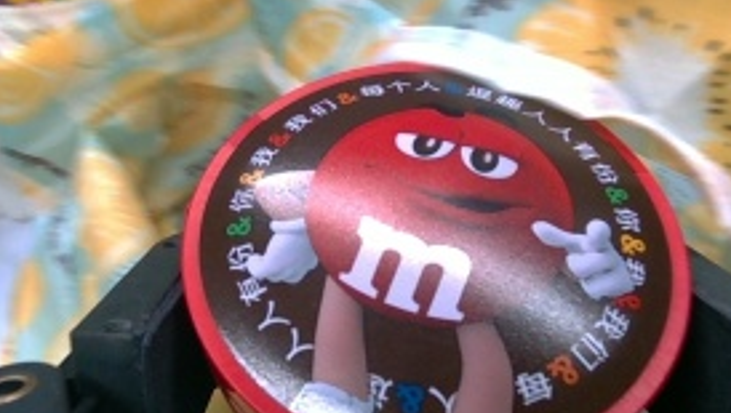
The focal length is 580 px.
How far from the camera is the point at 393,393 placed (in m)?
0.06

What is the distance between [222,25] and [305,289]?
15.3 cm

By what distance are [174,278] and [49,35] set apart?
0.13 meters

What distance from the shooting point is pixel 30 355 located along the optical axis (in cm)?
17.4

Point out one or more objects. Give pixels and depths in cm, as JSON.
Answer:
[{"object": "red-lidded candy tub", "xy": [438, 289], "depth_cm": 6.8}]

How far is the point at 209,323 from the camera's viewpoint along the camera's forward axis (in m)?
0.07

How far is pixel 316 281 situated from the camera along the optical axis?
0.07 metres

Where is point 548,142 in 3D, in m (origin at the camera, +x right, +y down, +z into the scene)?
(0.027, -0.009, 0.086)

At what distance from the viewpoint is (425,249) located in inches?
2.82

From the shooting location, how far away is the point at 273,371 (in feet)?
0.20

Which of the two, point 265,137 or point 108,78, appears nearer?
point 265,137

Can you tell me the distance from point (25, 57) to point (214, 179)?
0.389ft

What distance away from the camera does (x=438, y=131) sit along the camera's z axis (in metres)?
0.09

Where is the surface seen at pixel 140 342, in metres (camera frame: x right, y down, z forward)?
(-0.025, 0.015, 0.063)

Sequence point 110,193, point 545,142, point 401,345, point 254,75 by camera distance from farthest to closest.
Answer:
point 254,75, point 110,193, point 545,142, point 401,345

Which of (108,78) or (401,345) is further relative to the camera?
(108,78)

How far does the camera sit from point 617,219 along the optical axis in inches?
3.03

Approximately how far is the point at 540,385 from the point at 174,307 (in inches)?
1.72
